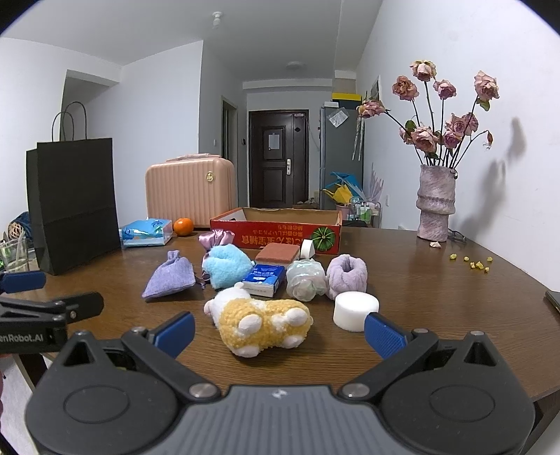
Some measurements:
<question>If you measured from the camera, how much farther would the red cardboard box at pixel (277, 229) be than the white puck at pixel (355, 310)? Tell me briefly.</question>
<answer>Roughly 30.5 cm.</answer>
<question>Please compare the brown sponge at pixel (278, 254) and the lavender towel roll at pixel (347, 277) and say which is nearer to the camera. Answer in a sentence.</question>
<answer>The nearer one is the lavender towel roll.</answer>
<question>Work out how far the red cardboard box at pixel (277, 229) is from the yellow-and-white plush animal at pixel (261, 320). Tell me briefly.</question>
<answer>Around 37.7 cm.</answer>
<question>Length of the straight line joining the lilac drawstring pouch at pixel (170, 278) and the spot at pixel (128, 425)? Tell me briefly.</question>
<answer>38.0 cm or so.</answer>
<question>Who's closer to the camera, the tissue packet at pixel (263, 278) or the yellow-and-white plush animal at pixel (261, 320)? Tell me briefly.</question>
<answer>Closer: the yellow-and-white plush animal</answer>
